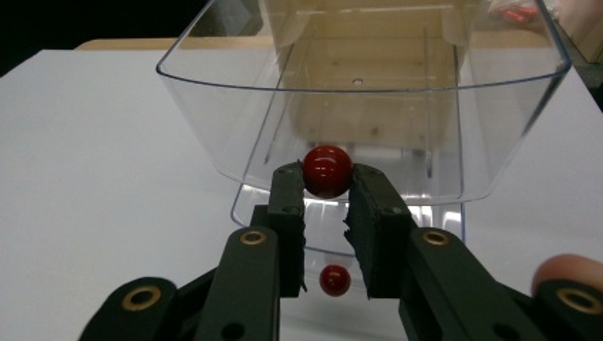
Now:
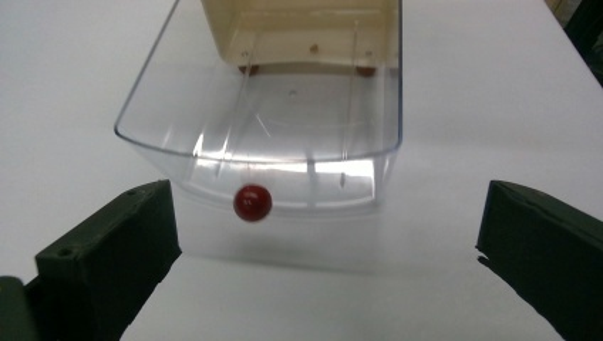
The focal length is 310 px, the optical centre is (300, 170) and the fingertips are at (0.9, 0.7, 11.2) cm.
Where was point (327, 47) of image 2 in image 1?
[386, 130]
